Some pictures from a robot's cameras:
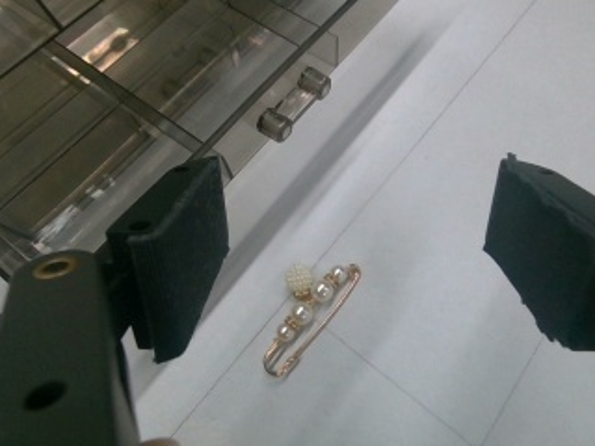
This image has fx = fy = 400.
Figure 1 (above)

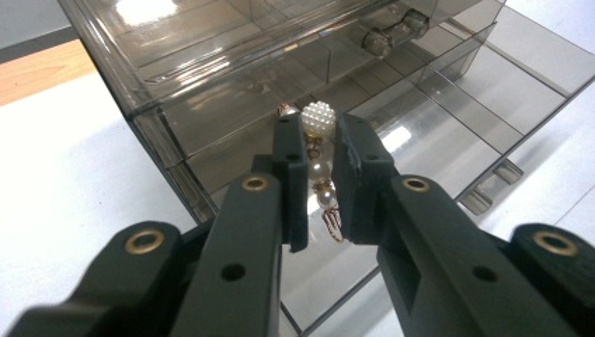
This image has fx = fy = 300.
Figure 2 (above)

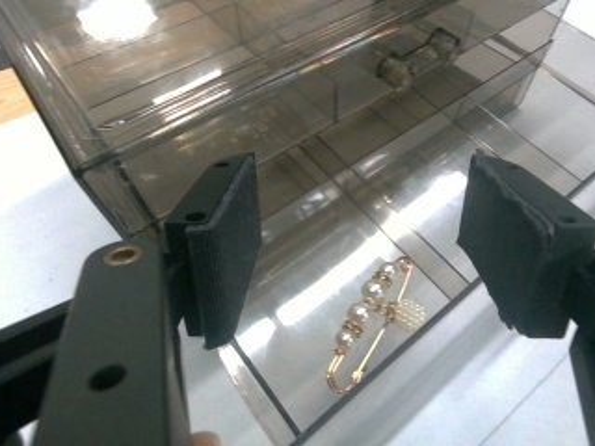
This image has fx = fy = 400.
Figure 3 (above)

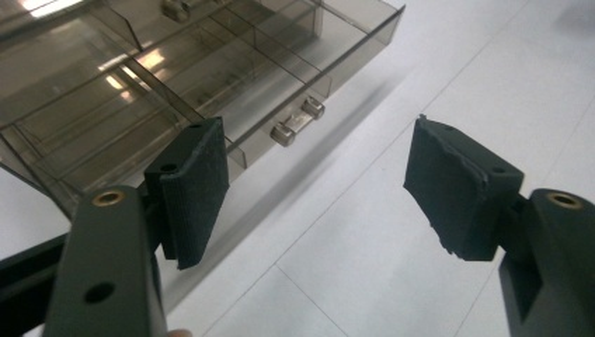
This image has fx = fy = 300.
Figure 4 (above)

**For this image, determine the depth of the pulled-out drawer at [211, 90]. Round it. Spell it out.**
eight inches

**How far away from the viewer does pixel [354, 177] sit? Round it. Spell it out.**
eight inches

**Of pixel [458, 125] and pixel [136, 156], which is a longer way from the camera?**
pixel [458, 125]

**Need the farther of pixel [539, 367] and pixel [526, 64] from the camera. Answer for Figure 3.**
pixel [526, 64]

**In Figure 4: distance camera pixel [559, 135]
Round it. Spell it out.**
nine inches

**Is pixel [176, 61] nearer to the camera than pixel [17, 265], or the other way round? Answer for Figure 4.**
pixel [17, 265]

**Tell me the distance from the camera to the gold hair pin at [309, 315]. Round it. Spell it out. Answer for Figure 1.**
six inches

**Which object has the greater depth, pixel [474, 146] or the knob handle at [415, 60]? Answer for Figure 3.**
pixel [474, 146]

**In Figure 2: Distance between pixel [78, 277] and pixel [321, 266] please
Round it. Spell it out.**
five inches

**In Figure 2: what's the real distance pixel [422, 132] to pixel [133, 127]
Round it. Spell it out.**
seven inches

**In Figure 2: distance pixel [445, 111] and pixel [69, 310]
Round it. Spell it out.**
ten inches

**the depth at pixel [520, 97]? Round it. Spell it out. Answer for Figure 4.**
ten inches

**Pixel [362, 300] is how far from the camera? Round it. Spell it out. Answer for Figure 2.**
six inches

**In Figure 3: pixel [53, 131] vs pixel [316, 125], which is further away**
pixel [316, 125]

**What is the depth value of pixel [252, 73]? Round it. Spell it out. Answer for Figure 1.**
nine inches

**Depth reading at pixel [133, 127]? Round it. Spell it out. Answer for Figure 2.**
four inches

